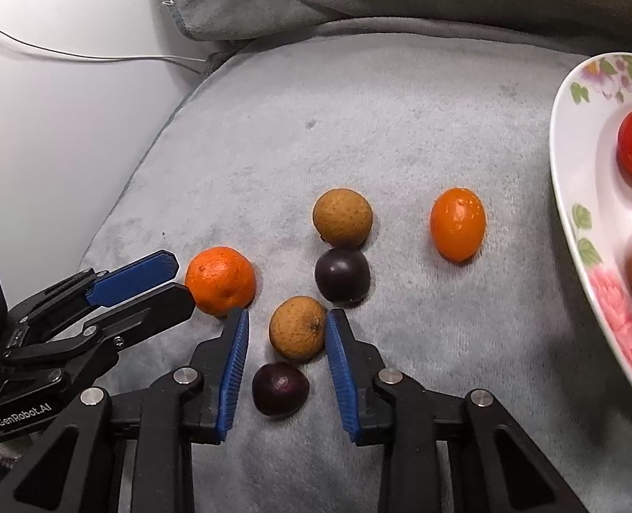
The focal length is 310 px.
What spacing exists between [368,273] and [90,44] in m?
0.369

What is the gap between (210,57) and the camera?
308 mm

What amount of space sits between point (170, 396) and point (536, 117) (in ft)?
0.639

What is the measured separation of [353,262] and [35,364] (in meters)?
0.143

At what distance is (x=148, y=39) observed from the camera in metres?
0.265

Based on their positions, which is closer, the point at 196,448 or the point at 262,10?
the point at 196,448

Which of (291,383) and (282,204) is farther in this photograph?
(282,204)

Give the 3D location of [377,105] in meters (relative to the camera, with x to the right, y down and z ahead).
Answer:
(0.040, -0.093, 0.176)

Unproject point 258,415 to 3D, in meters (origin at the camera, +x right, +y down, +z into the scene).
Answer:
(-0.025, 0.073, 0.127)

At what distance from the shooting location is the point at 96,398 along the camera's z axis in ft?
0.193

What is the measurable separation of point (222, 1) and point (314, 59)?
133mm

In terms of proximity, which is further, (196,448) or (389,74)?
(389,74)

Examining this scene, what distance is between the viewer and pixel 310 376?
127 mm

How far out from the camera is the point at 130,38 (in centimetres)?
24.7

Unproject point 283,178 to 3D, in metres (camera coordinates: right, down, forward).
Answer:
(-0.020, -0.048, 0.187)

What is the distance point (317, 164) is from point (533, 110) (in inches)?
5.22

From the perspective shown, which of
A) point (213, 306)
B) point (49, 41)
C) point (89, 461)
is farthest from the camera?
point (49, 41)

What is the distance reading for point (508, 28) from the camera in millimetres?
147

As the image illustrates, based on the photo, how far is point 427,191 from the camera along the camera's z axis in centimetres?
13.8

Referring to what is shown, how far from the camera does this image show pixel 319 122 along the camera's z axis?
194 mm

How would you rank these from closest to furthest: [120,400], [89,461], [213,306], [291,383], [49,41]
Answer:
1. [89,461]
2. [120,400]
3. [291,383]
4. [213,306]
5. [49,41]

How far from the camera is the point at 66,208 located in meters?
0.266

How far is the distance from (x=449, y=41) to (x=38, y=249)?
44.9 centimetres
